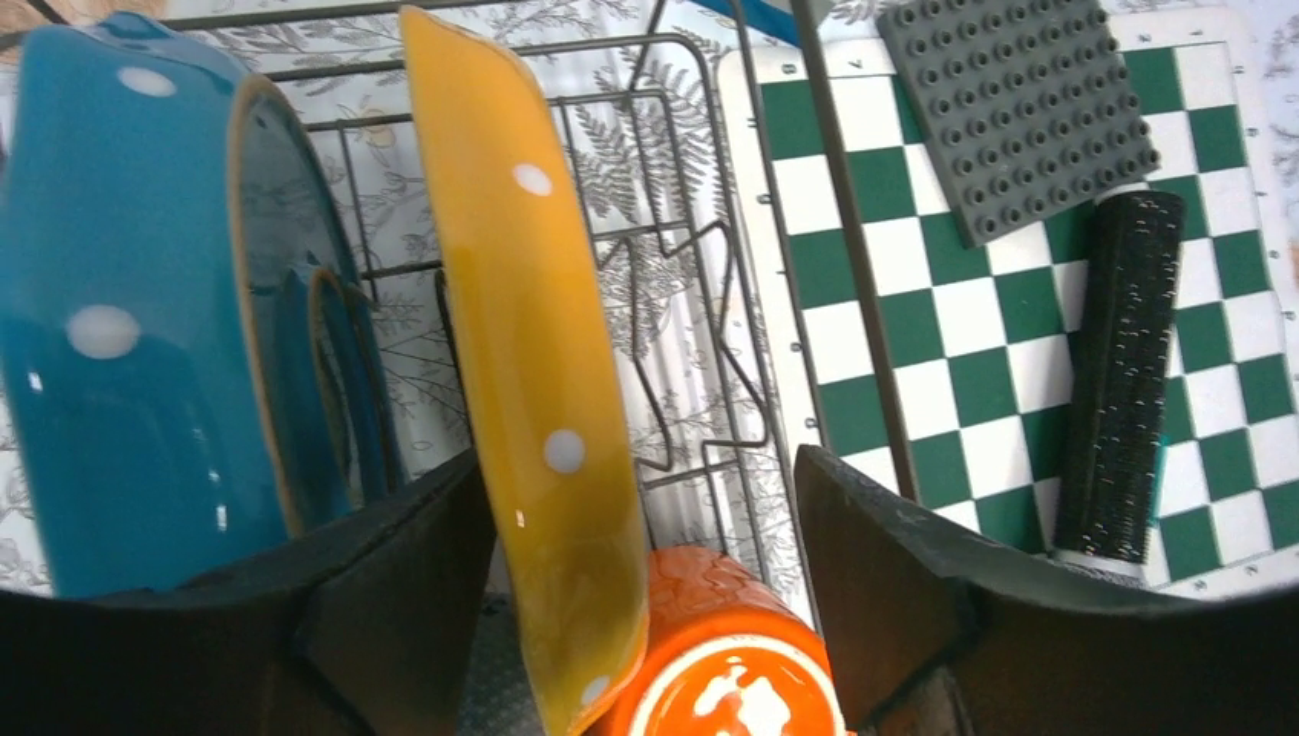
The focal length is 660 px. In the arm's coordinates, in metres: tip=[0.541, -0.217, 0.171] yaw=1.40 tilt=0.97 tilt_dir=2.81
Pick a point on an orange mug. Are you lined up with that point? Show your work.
Orange mug: pixel (732, 678)
Going straight down, the gripper lands at: (570, 443)
Gap right in the picture ≈ 0.038 m
Gap up in the picture ≈ -0.068 m
Picture right, in the arm's axes = (cos(yaw), sin(yaw)) = (cos(1.40), sin(1.40)) = (0.170, 0.985)
Picture up, in the arm's axes = (-sin(yaw), cos(yaw)) = (-0.985, 0.170)
Move = gap right * picture right + gap up * picture up = 0.038 * (0.170, 0.985) + (-0.068) * (-0.985, 0.170) = (0.073, 0.026) m
Goal = tip + move = (0.541, -0.217) + (0.073, 0.026) = (0.614, -0.191) m
Length of the move = sqrt(0.073^2 + 0.026^2) = 0.077 m
Lined up (within 0.02 m)? 0.077 >= 0.02, so no
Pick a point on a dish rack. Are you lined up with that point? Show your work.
Dish rack: pixel (638, 114)
Going straight down, the gripper lands at: (570, 443)
Gap right in the picture ≈ 0.029 m
Gap up in the picture ≈ 0.153 m
Picture right, in the arm's axes = (cos(yaw), sin(yaw)) = (cos(1.40), sin(1.40)) = (0.170, 0.985)
Picture up, in the arm's axes = (-sin(yaw), cos(yaw)) = (-0.985, 0.170)
Move = gap right * picture right + gap up * picture up = 0.029 * (0.170, 0.985) + 0.153 * (-0.985, 0.170) = (-0.146, 0.055) m
Goal = tip + move = (0.541, -0.217) + (-0.146, 0.055) = (0.395, -0.162) m
Length of the move = sqrt((-0.146)^2 + 0.055^2) = 0.156 m
Lined up (within 0.02 m)? 0.156 >= 0.02, so no
